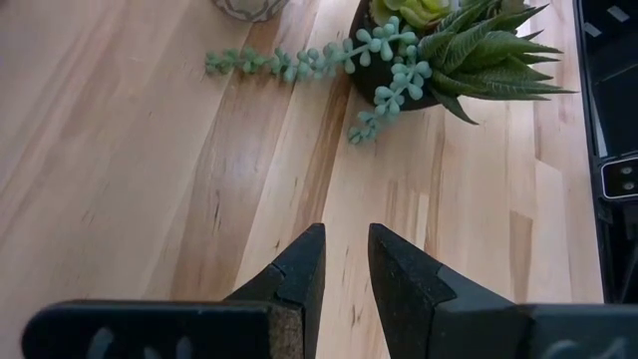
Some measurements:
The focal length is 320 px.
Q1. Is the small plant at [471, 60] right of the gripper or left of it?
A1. Right.

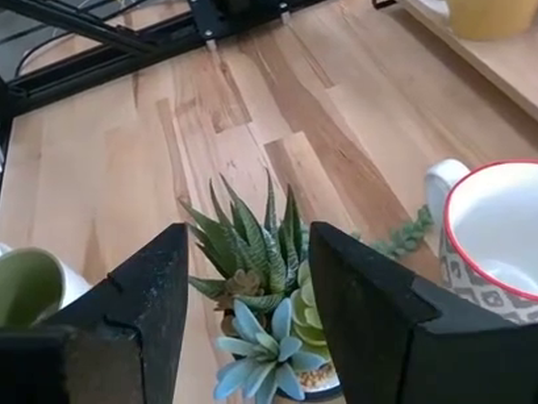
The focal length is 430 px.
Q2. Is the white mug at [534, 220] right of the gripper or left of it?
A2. Right.

